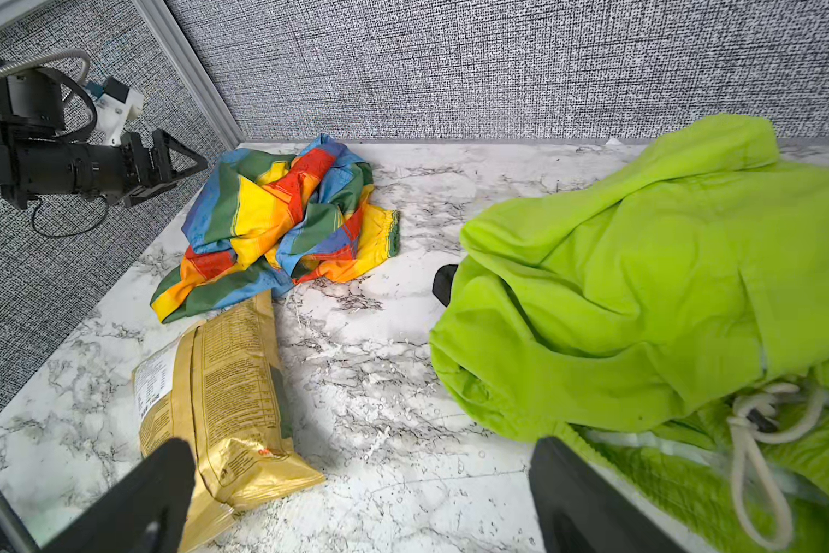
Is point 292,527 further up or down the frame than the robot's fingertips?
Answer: down
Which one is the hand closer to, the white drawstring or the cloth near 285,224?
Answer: white drawstring
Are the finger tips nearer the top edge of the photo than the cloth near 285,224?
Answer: no
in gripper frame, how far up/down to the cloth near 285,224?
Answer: down by 11.3 cm
